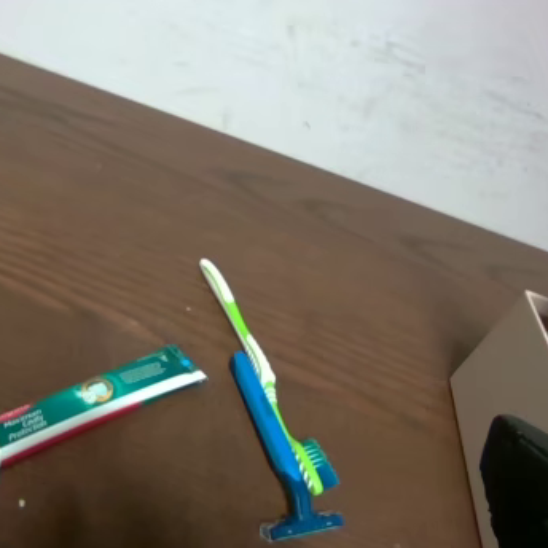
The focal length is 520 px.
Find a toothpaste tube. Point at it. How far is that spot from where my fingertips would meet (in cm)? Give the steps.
Where the fingertips would meet: pixel (221, 446), depth ≈ 9.5 cm
Toothpaste tube: pixel (42, 422), depth ≈ 23.6 cm
Ahead = object depth − fingertip depth = 23.6 − 9.5 = 14.1 cm
Right of the fingertips ≈ -8.3 cm
Down from the fingertips ≈ 3.9 cm
Distance = √(ahead² + right² + down²) = √(14.1² + (-8.3)² + 3.9²) = 16.8 cm
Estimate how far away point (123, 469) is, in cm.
25.3
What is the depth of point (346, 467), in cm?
29.3
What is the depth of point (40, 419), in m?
0.236
